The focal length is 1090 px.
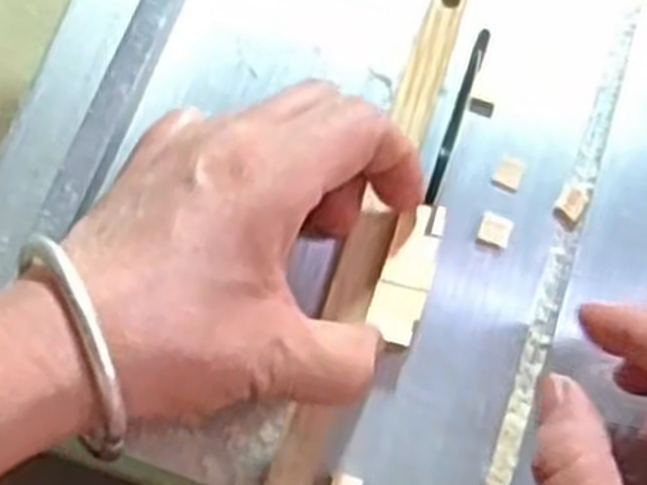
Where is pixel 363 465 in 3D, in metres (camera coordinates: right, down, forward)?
(0.013, 0.074, 0.363)

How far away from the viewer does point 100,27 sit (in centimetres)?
39.9

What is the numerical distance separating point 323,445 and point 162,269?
9.8 centimetres

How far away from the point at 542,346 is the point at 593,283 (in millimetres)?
29

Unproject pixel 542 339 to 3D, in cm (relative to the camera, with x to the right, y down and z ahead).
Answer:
(7.5, 3.3, 38.1)

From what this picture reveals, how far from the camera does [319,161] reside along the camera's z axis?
324mm

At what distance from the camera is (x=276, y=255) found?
0.318 m

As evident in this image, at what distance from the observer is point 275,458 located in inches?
14.07

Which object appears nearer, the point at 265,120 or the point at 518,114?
the point at 265,120

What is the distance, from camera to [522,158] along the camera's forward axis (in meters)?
0.399

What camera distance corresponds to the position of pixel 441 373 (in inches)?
14.79

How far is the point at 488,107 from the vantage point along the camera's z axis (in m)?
0.404

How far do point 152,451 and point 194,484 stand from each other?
0.68 inches

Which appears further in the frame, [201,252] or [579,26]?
[579,26]

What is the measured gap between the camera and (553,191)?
1.300 ft

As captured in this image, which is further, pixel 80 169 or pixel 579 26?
pixel 579 26

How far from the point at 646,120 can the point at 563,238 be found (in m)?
0.056

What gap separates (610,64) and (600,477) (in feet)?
0.552

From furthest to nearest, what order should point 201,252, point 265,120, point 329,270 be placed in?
point 329,270, point 265,120, point 201,252

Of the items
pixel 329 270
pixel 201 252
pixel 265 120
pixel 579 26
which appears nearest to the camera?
pixel 201 252

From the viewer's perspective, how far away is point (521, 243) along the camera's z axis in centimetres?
39.0

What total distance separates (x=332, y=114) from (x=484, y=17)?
108 mm

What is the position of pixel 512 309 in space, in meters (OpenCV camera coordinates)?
(0.066, 0.023, 0.384)
